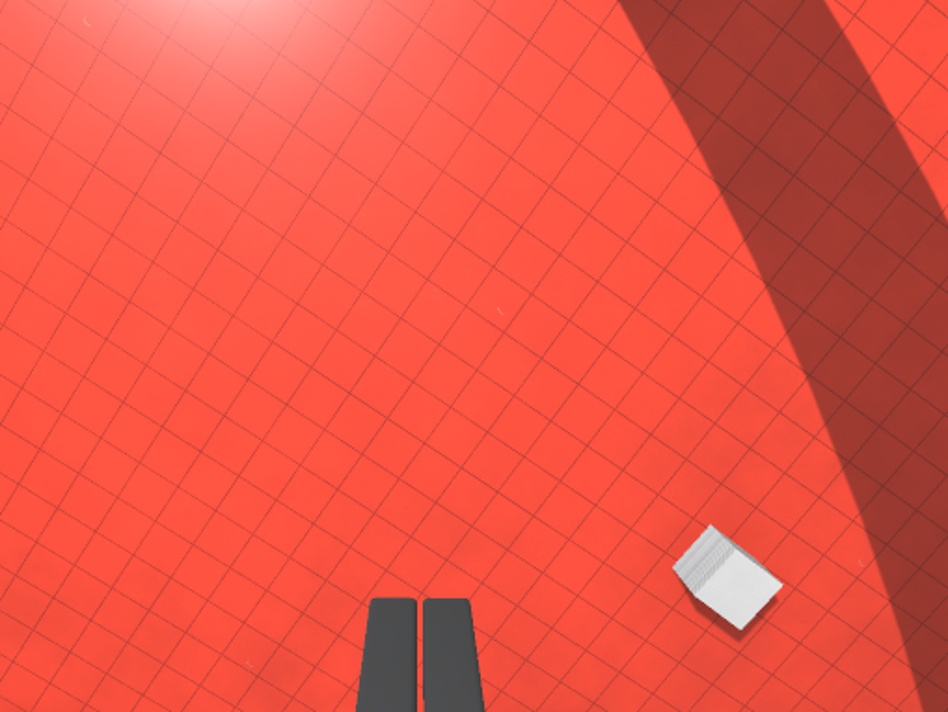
Q1. How far ahead of your fingertips is the cube at (727, 576), counting only the way the gripper faces? Use cm. Answer in JSON.
A1. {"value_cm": 20.9}

Q2. Pixel (43, 276) is how far from the camera? Use cm. Answer in JSON.
A2. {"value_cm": 36.3}

Q3. How far in the gripper's pointing direction does pixel (708, 280) lie beyond the fingertips? Use cm. Answer in JSON.
A3. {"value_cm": 24.5}

Q4. Figure out whether the cube at (727, 576) lies left or right of the hand. Answer in JSON.
A4. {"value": "right"}

Q5. Determine the vertical component, in the gripper camera image, of pixel (43, 276)'s offset from the gripper's pointing line. Use cm. Answer in JSON. Count up as positive.
A5. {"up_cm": 4.6}

